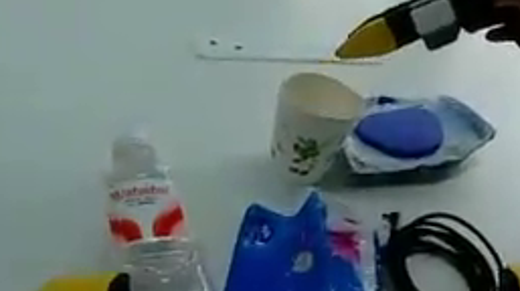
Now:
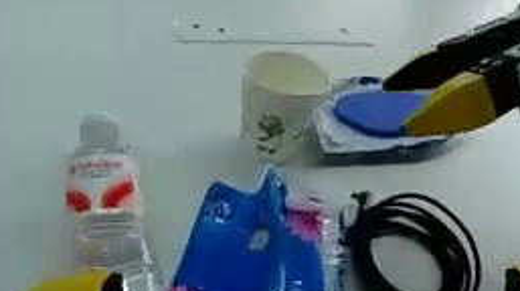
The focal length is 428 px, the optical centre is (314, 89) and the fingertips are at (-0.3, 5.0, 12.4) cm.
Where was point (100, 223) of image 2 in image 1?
[152, 252]
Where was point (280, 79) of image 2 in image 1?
[316, 102]
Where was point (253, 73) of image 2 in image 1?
[289, 96]
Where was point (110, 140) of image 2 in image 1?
[149, 163]
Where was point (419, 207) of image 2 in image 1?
[447, 226]
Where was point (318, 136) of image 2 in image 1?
[347, 157]
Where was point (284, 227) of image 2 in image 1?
[327, 249]
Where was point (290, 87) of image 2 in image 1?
[326, 111]
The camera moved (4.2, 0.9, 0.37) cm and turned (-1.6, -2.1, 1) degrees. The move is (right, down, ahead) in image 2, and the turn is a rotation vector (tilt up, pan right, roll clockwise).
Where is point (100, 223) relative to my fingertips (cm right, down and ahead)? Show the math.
In image 1: (152, 252)
Lens distortion: too large to triangulate
Depth ≈ 20.7 cm
Right of the camera ≈ -11.9 cm
Down from the camera ≈ 7.4 cm
From the fingertips = (right, down, depth) - fingertips = (-11.9, 7.4, 20.7) - (-0.3, 5.0, 12.4) = (-11.6, 2.4, 8.3) cm
Between the fingers? no
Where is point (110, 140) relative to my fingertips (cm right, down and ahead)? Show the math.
In image 1: (149, 163)
Lens distortion: too large to triangulate
Depth ≈ 27.5 cm
Right of the camera ≈ -14.4 cm
Down from the camera ≈ 3.6 cm
From the fingertips = (right, down, depth) - fingertips = (-14.4, 3.6, 27.5) - (-0.3, 5.0, 12.4) = (-14.1, -1.4, 15.1) cm
Between the fingers? no
